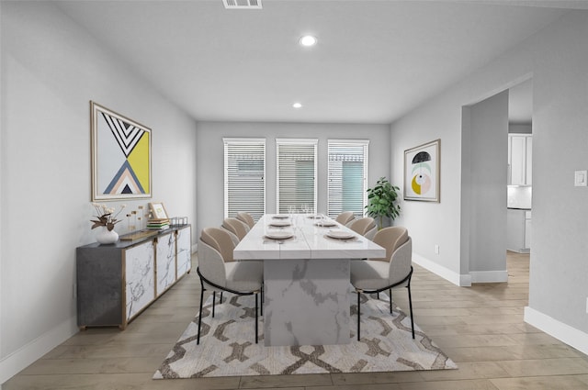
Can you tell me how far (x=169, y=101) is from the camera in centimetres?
452

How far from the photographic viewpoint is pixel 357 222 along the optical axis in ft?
12.0

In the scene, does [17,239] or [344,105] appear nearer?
[17,239]

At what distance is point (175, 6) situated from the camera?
224 cm

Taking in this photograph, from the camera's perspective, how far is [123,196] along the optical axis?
3141 millimetres

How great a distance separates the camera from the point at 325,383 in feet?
5.98

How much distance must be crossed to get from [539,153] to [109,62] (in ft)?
14.0

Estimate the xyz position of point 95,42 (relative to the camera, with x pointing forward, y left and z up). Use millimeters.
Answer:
(2703, 1893, 1451)

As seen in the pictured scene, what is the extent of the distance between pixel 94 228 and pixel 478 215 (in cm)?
448

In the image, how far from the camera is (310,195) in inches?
243

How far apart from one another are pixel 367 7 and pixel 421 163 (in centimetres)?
311

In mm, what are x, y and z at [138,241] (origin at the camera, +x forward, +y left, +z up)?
(2723, 1493, -449)

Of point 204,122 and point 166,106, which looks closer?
point 166,106

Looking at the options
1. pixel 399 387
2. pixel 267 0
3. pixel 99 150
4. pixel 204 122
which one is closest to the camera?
pixel 399 387

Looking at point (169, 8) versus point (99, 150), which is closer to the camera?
point (169, 8)

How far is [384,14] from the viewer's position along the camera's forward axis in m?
2.32

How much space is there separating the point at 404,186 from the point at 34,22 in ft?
17.5

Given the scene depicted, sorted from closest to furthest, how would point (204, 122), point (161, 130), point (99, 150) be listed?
point (99, 150) → point (161, 130) → point (204, 122)

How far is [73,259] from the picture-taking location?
241 cm

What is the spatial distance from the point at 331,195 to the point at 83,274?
4.66 m

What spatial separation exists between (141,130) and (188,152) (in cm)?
187

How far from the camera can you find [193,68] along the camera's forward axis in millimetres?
3344

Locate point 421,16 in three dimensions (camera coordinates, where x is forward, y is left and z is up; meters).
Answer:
(2.37, -1.06, 1.48)
